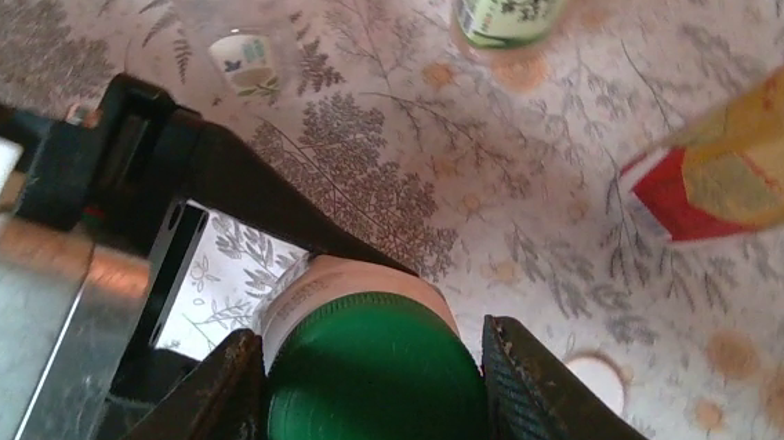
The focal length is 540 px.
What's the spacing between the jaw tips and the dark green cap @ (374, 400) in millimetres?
around 12 millimeters
